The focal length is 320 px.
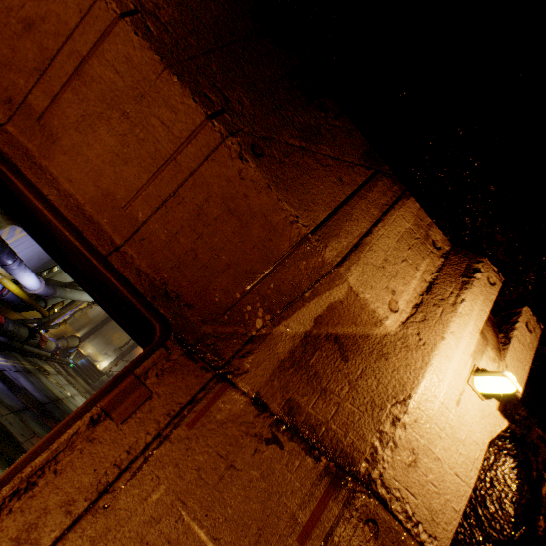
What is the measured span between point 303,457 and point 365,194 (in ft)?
4.74

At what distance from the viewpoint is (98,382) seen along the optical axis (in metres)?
28.8

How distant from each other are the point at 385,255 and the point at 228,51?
1425mm

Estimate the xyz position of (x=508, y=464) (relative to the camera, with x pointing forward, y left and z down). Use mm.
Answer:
(1456, -1131, 918)

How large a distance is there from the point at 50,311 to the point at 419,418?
18.0 m

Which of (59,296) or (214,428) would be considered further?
(59,296)

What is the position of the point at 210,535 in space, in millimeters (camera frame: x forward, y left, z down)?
(1186, 235, 990)

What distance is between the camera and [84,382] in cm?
2417

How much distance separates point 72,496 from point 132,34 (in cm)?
209

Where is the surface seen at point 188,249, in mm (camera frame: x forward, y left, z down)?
(1759, 456, -129)

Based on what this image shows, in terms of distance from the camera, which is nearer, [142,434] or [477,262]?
[142,434]

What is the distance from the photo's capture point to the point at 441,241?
2.06m

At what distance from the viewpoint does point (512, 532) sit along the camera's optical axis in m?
1.28

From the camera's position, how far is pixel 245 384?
1.58m

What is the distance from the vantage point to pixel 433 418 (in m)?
1.46

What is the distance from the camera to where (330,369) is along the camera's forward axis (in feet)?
5.20

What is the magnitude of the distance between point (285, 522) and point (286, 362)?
662 mm

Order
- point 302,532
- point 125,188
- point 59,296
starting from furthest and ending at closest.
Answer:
1. point 59,296
2. point 125,188
3. point 302,532

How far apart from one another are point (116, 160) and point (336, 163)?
1.20m

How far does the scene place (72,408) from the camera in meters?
13.4

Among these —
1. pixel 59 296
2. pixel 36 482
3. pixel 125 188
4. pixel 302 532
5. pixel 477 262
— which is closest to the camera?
pixel 302 532

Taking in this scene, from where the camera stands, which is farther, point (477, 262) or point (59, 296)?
point (59, 296)

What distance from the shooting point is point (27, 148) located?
177 centimetres
